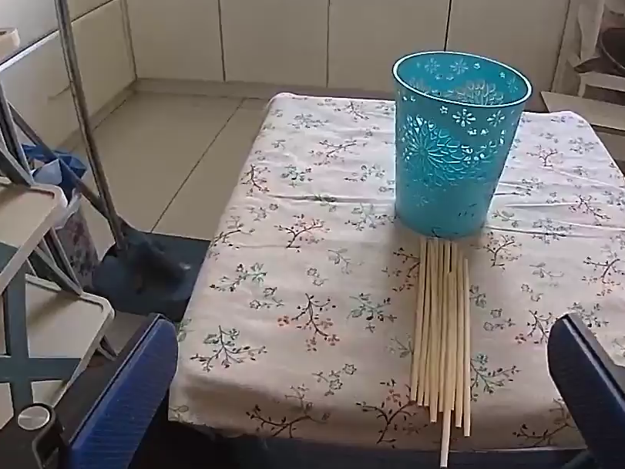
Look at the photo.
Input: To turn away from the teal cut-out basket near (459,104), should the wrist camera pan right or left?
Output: left
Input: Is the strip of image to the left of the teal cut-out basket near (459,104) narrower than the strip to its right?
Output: no
